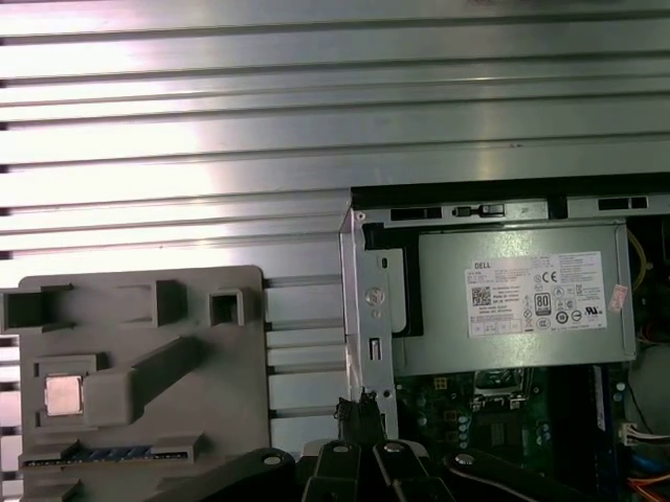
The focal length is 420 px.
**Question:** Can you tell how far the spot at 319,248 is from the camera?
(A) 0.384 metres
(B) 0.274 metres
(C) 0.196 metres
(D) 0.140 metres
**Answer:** (A)

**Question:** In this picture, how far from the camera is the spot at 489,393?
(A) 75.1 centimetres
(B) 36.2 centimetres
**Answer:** (B)

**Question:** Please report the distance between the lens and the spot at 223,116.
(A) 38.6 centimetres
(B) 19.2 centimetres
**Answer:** (A)

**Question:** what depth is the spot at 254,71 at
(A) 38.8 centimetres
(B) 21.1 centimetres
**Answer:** (A)

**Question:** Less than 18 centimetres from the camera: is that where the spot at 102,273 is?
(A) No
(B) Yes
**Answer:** (A)

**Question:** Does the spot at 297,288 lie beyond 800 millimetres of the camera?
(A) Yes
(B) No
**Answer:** (B)

